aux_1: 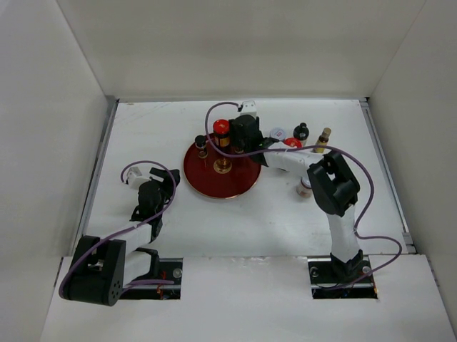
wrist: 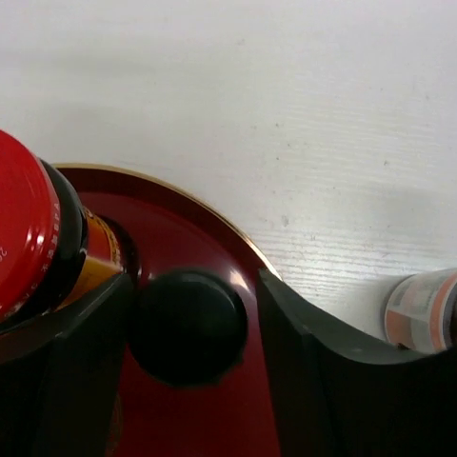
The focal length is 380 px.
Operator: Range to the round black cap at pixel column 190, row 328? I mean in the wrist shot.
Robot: 12.4 cm
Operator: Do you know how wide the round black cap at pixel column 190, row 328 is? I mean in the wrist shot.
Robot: 3.9 cm
